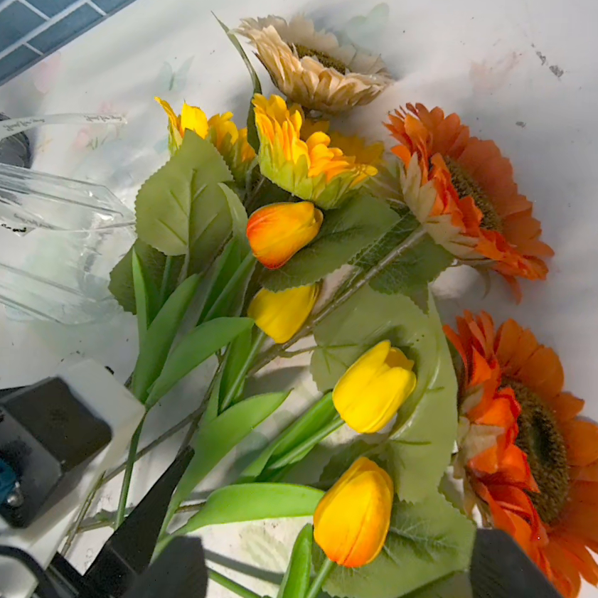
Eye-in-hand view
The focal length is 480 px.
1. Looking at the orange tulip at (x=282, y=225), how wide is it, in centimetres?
I'd put it at 3.0 cm.
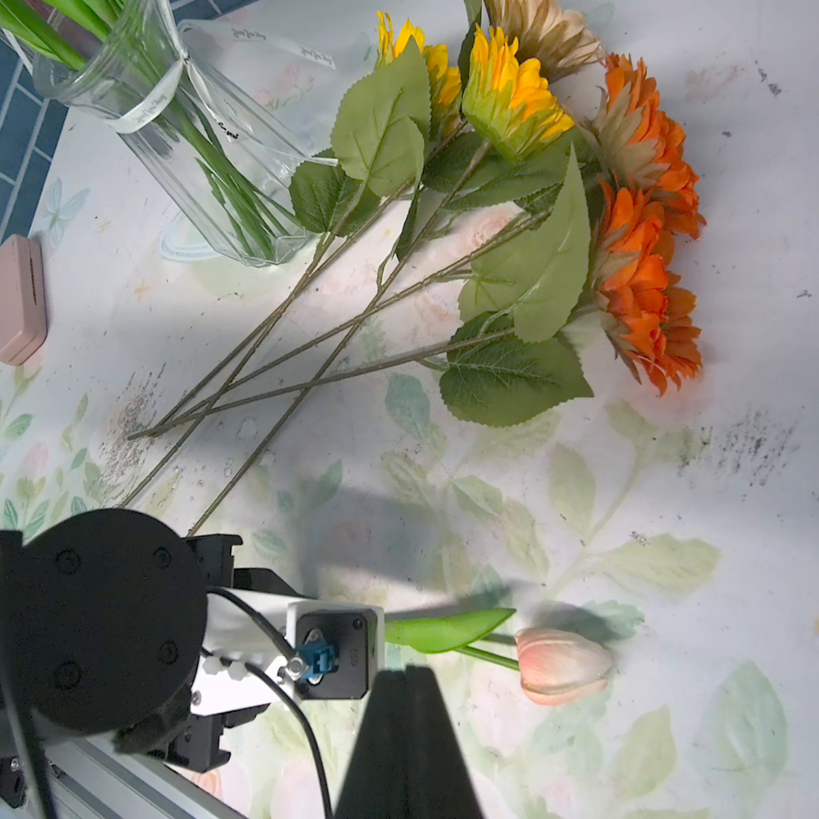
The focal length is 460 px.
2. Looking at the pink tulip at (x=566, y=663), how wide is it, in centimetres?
I'd put it at 4.7 cm.
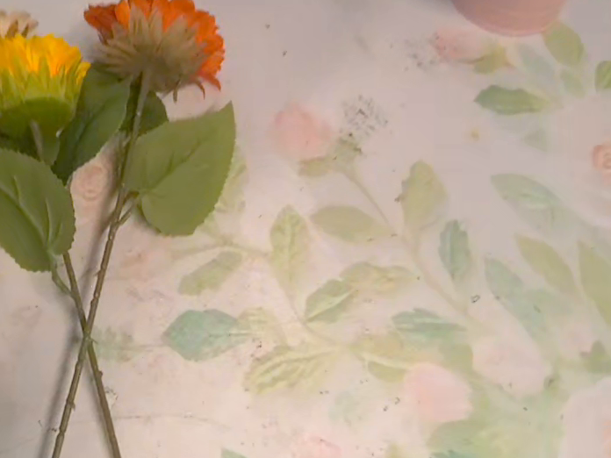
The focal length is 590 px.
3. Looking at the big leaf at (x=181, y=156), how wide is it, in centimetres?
I'd put it at 6.4 cm.
